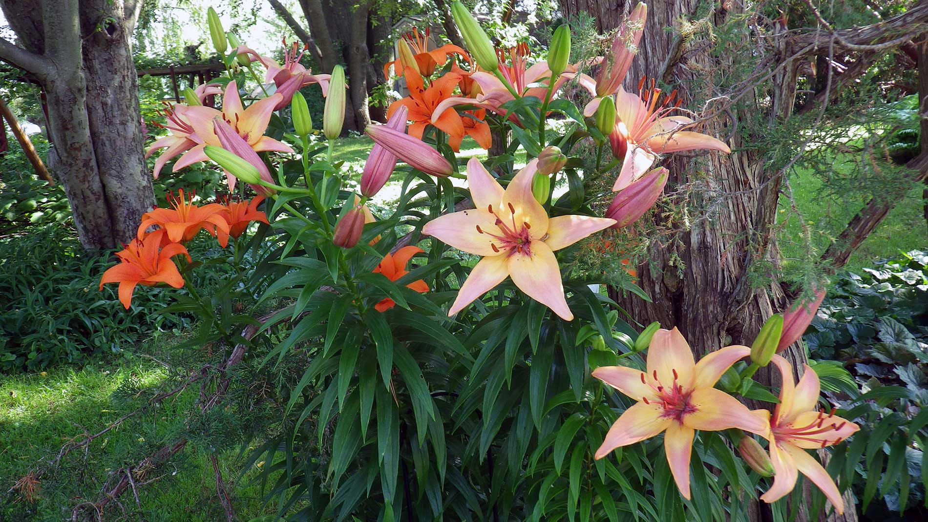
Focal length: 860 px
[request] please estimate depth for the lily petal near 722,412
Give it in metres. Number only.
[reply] 0.691
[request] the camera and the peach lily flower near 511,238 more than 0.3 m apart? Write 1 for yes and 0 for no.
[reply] 1
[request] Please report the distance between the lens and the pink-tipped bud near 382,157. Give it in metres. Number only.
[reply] 0.767
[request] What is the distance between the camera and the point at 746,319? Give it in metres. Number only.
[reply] 1.051
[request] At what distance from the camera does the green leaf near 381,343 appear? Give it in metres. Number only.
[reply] 0.787
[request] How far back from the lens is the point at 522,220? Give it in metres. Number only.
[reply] 0.704
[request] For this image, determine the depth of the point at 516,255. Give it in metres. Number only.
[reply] 0.696
